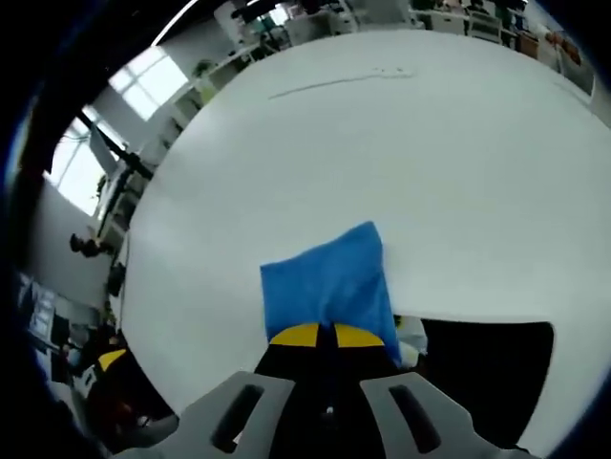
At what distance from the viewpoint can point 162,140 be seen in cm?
306.7

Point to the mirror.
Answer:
[487,368]

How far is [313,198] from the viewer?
7.43 inches

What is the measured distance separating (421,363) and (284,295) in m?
0.104

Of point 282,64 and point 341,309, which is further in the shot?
point 282,64

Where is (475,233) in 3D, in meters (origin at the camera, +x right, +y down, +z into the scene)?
(0.124, 0.000, 0.121)

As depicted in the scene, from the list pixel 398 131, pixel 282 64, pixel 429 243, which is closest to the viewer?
pixel 429 243

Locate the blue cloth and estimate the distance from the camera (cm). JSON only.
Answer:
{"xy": [329, 287], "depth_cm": 11.6}

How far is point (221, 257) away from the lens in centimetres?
20.2

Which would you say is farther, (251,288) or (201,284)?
(201,284)

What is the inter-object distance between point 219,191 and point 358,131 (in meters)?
0.202

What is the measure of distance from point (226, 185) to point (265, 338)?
0.207 m

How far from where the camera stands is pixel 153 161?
119.09 inches

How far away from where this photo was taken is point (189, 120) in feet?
10.324

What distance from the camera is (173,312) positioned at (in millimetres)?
200

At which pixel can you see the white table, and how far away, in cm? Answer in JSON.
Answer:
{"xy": [382, 153], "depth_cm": 18.3}

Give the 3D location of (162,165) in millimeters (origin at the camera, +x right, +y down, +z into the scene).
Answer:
(-495, -219, 480)

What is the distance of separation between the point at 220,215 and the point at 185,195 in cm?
13.9

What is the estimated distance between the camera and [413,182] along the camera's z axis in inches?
6.24

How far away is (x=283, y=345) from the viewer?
0.084 metres
